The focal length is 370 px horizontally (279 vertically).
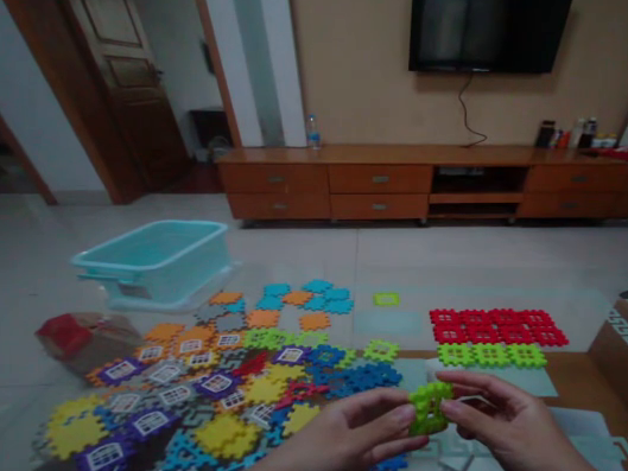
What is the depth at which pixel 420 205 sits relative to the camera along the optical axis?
190.5 cm

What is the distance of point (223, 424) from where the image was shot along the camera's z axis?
46.7 centimetres

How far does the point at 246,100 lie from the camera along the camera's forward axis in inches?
82.90

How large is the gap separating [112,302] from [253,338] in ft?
1.01

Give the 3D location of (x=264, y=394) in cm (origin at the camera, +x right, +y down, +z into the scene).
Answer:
(-6.6, 28.9, 49.8)

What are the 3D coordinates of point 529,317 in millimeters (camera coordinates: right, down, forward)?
(387, 194, 587)

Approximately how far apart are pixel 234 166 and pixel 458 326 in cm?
156.4

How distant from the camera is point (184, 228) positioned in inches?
32.43

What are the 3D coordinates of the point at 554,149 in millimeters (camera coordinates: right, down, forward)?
(1421, -678, 2026)

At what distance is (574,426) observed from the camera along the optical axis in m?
0.61

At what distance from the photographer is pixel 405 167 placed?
182.3 cm

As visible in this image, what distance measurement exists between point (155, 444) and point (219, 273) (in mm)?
452

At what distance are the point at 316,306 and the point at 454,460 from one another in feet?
1.37

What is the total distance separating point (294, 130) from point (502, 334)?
1899 mm

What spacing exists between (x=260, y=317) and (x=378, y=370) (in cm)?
26.2

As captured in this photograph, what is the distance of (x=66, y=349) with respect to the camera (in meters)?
1.15

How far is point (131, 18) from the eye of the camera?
9.065ft

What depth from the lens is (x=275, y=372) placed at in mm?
535
